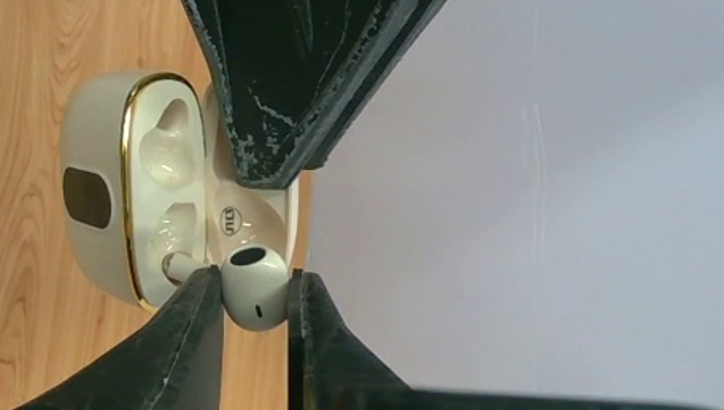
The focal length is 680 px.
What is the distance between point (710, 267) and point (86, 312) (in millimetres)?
467

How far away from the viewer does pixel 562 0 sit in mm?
646

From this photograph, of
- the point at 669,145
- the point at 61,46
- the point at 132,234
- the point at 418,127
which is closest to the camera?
the point at 132,234

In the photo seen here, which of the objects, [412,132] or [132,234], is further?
[412,132]

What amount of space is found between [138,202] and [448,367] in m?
0.53

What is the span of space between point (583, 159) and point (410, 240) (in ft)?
0.56

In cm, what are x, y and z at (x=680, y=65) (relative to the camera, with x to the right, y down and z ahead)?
(25.5, -11.3, 58.8)

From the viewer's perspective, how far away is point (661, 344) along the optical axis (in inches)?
21.82

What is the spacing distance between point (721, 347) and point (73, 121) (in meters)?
0.53

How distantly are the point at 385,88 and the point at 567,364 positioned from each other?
12.63 inches

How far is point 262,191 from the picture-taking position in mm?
153

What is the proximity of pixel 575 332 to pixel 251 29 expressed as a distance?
1.674 feet

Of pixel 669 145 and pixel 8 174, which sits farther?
pixel 669 145

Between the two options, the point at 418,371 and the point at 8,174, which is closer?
the point at 8,174

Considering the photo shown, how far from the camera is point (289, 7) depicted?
0.13 m

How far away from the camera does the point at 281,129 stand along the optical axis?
0.14m

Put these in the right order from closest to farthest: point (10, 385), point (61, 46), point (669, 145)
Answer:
point (10, 385) < point (61, 46) < point (669, 145)

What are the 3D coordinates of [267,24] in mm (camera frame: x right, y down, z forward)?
(-19, -35, 131)

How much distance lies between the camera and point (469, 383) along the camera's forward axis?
24.25 inches

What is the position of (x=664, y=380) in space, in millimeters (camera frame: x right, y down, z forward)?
(227, 133, 548)

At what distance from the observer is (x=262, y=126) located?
142 mm

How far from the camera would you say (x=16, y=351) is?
420 mm

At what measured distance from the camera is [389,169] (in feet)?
2.29
